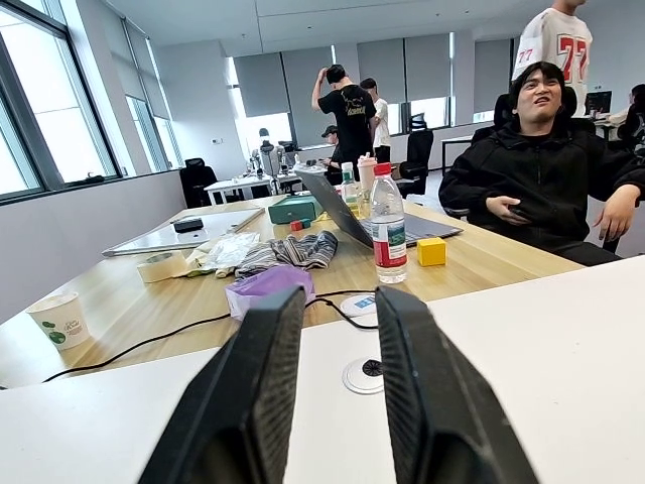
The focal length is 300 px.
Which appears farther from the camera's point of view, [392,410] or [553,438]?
[553,438]

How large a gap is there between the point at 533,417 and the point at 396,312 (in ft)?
0.95

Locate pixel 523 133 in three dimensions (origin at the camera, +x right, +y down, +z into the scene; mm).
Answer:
(688, -482, 1108)

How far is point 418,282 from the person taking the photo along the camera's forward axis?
58.9 cm

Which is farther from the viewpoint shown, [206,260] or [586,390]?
[206,260]

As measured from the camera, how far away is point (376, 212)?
0.56m

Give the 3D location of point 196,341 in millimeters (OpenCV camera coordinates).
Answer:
(-227, 123, 504)

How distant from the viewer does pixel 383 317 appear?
8.9 cm

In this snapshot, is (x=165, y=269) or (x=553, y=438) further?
(x=165, y=269)

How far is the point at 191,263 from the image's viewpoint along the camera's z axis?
0.84 m

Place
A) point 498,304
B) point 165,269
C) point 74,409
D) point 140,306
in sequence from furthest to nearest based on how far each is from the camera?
point 165,269 → point 140,306 → point 498,304 → point 74,409

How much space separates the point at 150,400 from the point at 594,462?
17.45 inches

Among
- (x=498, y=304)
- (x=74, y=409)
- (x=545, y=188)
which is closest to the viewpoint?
(x=74, y=409)

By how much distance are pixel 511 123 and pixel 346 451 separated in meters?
1.28

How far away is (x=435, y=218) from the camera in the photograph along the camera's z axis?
3.192 ft

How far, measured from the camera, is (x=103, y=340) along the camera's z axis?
0.55 metres

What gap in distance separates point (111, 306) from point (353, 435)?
65.2cm

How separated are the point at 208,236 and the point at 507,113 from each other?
1222 mm

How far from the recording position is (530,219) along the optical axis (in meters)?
1.04

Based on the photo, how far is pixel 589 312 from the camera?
40.7 cm

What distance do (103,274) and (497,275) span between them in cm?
104.4

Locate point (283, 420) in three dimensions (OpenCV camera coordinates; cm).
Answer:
(-1.2, 3.6, 7.1)

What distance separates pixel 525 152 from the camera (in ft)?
3.56
